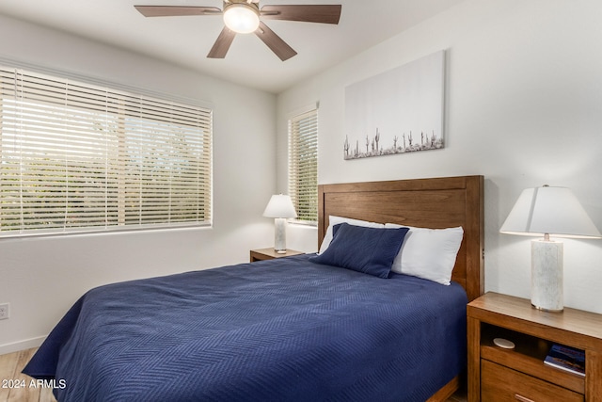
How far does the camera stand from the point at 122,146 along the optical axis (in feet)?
9.63

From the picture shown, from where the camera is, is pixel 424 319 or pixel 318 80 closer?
pixel 424 319

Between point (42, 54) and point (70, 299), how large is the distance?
2116 mm

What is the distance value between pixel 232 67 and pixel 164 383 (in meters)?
3.13

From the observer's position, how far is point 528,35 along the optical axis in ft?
6.25

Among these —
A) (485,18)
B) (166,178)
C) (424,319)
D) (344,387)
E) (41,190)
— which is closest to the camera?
(344,387)

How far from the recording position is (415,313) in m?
1.54

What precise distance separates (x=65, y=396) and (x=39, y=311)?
1675 millimetres

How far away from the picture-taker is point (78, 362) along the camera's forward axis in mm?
1266

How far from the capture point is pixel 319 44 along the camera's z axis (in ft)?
9.10

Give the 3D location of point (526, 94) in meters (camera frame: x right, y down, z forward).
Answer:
(1.44, -0.68, 1.91)

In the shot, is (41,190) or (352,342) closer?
(352,342)

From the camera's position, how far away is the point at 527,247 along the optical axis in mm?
1889

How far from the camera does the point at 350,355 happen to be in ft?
3.97

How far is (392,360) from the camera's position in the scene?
4.47ft

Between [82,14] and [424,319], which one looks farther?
[82,14]

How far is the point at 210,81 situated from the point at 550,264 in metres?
3.53

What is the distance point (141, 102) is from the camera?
10.0 feet

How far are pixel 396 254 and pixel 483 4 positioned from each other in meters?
1.86

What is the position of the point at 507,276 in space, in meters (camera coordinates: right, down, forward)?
(1.36, 0.50, 1.97)

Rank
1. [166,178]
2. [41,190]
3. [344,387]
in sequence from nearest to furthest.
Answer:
[344,387] → [41,190] → [166,178]

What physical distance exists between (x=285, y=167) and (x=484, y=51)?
248cm

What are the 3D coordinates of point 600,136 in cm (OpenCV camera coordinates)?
(165, -36, 165)
